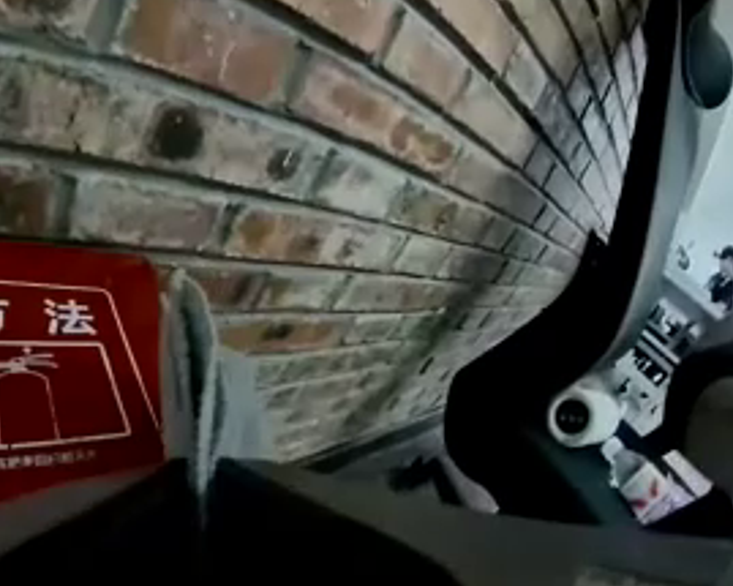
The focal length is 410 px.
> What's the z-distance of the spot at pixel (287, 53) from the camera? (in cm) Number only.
23.2
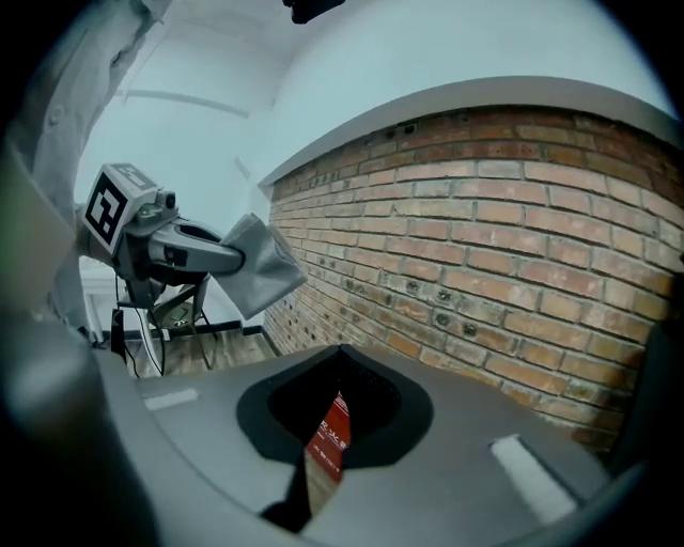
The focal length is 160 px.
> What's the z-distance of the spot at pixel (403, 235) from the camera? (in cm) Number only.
47.5
